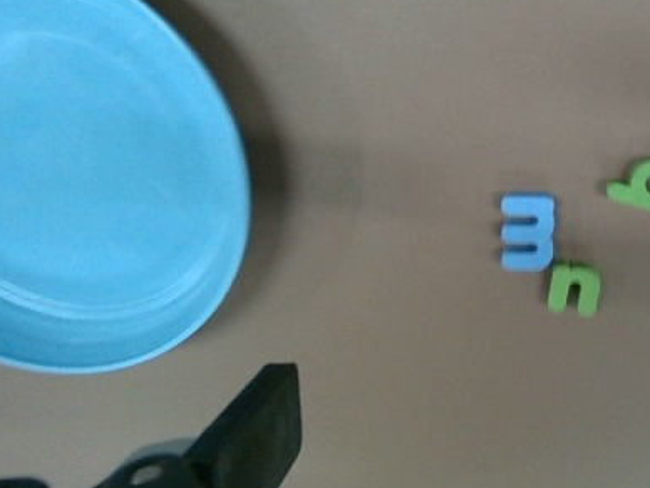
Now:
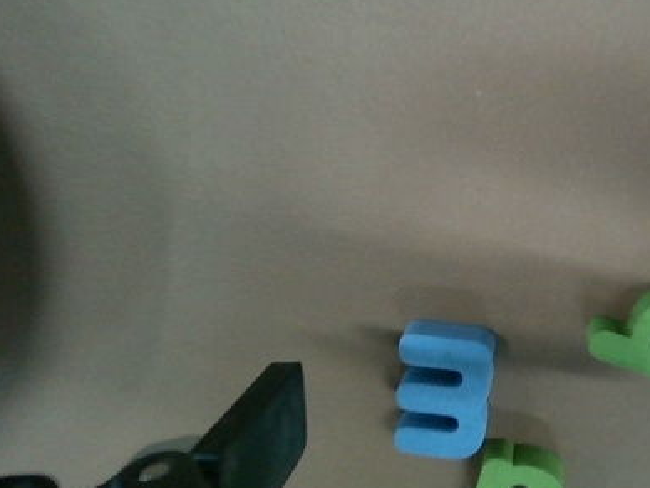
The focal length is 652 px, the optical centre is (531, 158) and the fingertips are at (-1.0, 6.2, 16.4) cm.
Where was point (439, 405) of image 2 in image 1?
[526, 238]
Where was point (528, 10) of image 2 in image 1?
[557, 9]
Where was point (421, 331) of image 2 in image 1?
[512, 196]
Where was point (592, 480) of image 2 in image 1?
[617, 272]
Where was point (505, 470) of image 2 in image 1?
[566, 273]
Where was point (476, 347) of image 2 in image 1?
[544, 202]
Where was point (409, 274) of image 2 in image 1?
[502, 164]
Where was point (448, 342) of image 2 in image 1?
[528, 201]
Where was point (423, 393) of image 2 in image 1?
[516, 231]
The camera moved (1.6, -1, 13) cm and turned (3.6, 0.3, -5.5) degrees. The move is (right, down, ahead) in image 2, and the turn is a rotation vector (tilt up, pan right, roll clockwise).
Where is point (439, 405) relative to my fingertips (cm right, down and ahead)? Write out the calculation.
Match in image 1: (526, 238)
Lens distortion: small
With the camera's turn undone = (526, 238) rotated by (-3.6, -0.3, 5.5) degrees = (513, 279)
Parallax in y = 279 - 405 = -126 px
Pixels from centre = 279 - 158 = 121 px
Depth = (focal length * move down - pixels from centre * move ahead) / parallax = (652 * (-1) - 121 * 13) / (-126) = (-652 - 1573) / (-126) = -2225 / (-126) = 17.7 cm
Right of the camera = (x - centre x) * depth / focal length = (439 - 531) * 17.7 / 652 = -2.5 cm
Down from the camera = (y - centre y) * depth / focal length = (405 - 158) * 17.7 / 652 = 6.7 cm
Offset = (right, down, depth) - fingertips = (-2.5, 6.7, 17.7) - (-1.0, 6.2, 16.4) = (-1.5, 0.5, 1.3) cm
Between the fingers? maybe
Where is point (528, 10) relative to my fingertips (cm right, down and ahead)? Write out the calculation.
Match in image 1: (557, 9)
Lens distortion: small
With the camera's turn undone = (557, 9) rotated by (-3.6, -0.3, 5.5) degrees = (565, 54)
Parallax in y = 54 - 10 = 44 px
Pixels from centre = 54 - 158 = -104 px
Depth = (focal length * move down - pixels from centre * move ahead) / parallax = (652 * (-1) - (-104) * 13) / 44 = (-652 - (-1352)) / 44 = 700 / 44 = 15.9 cm
Right of the camera = (x - centre x) * depth / focal length = (528 - 531) * 15.9 / 652 = -0.1 cm
Down from the camera = (y - centre y) * depth / focal length = (10 - 158) * 15.9 / 652 = -3.6 cm
Offset = (right, down, depth) - fingertips = (-0.1, -3.6, 15.9) - (-1.0, 6.2, 16.4) = (0.9, -9.8, -0.5) cm
Between the fingers? no
